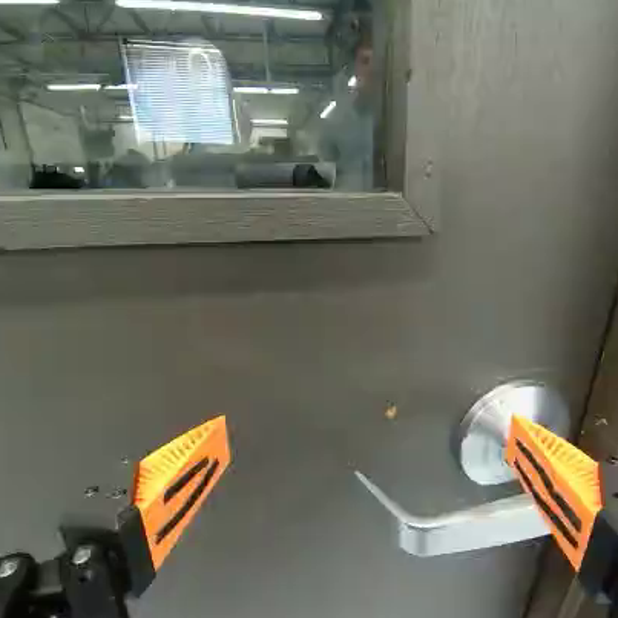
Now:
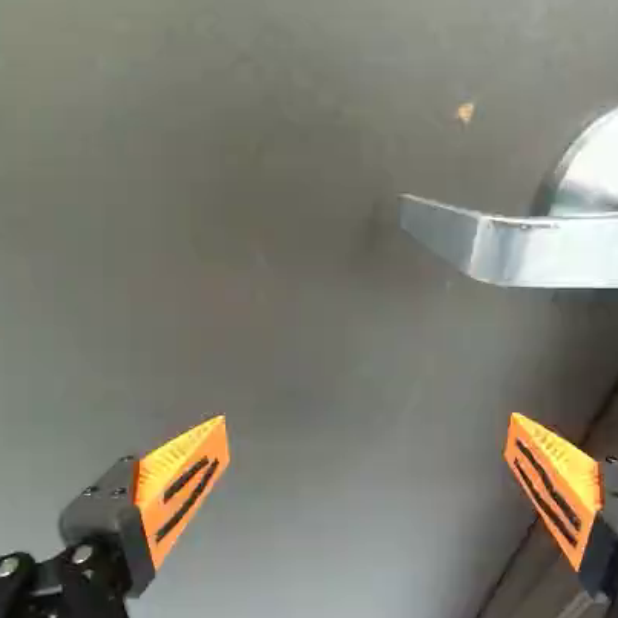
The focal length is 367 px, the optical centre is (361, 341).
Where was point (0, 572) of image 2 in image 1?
on the gripper
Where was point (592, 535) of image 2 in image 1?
on the gripper
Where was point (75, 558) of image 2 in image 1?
on the gripper
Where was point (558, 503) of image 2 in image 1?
on the gripper
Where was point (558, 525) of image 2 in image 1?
on the gripper
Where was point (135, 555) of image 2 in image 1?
on the gripper
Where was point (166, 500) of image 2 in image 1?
on the gripper
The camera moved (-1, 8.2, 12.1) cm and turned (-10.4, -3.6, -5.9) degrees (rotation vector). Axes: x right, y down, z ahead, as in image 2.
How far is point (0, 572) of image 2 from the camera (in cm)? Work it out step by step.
Same point in image 1: it moves with the camera, so can't triangulate
Estimated depth ≈ 9.8 cm
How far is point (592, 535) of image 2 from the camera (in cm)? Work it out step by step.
Same point in image 1: it moves with the camera, so can't triangulate
Estimated depth ≈ 11.6 cm
